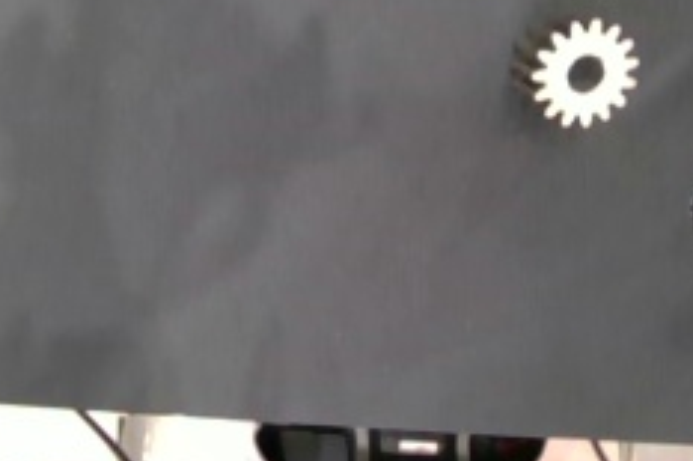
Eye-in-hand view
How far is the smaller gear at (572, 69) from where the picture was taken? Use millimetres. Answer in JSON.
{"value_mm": 378}
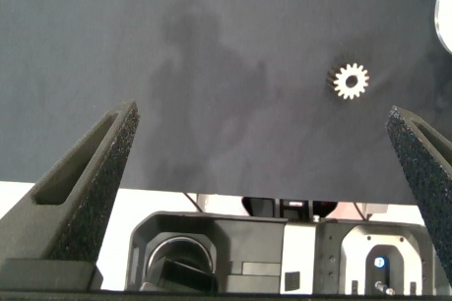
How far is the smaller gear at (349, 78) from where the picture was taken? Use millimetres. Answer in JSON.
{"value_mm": 375}
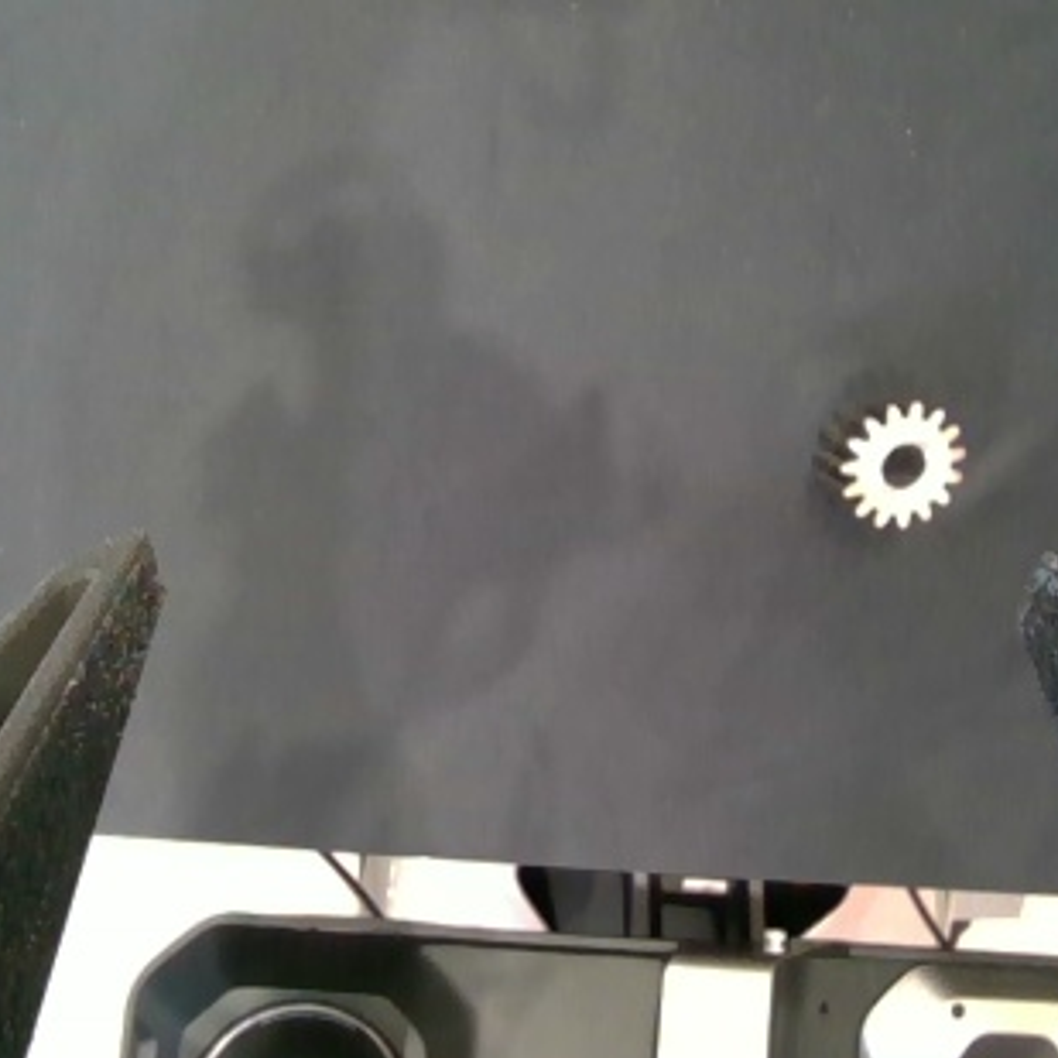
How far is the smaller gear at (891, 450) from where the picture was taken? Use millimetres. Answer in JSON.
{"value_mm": 374}
